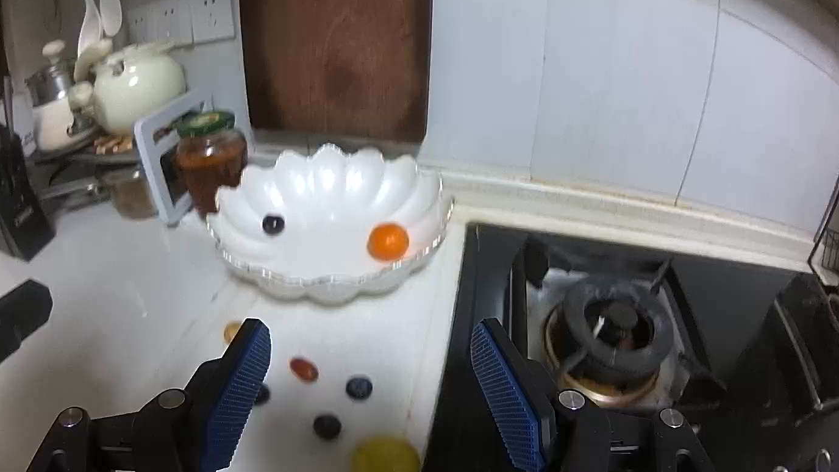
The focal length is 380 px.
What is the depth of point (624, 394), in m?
0.24
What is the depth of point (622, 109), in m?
0.40
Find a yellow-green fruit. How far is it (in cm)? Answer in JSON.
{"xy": [386, 466], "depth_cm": 20.4}
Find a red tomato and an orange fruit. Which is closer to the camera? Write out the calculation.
Red tomato: pixel (302, 369), depth ≈ 30.3 cm
Orange fruit: pixel (388, 242), depth ≈ 40.7 cm
Compare the depths: 30.3 < 40.7
Answer: red tomato
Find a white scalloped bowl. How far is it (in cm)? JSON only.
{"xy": [328, 179], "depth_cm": 53.6}
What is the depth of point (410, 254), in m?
0.41
